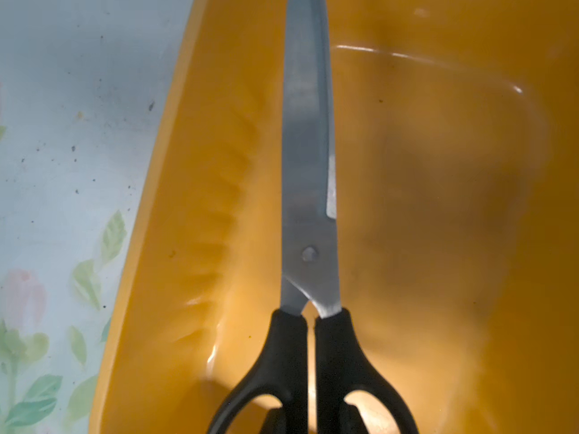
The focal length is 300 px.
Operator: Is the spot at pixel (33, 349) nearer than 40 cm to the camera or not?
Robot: Yes
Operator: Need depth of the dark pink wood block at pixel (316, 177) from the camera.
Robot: Dark pink wood block not visible
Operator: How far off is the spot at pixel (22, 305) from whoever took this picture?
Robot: About 20.9 cm
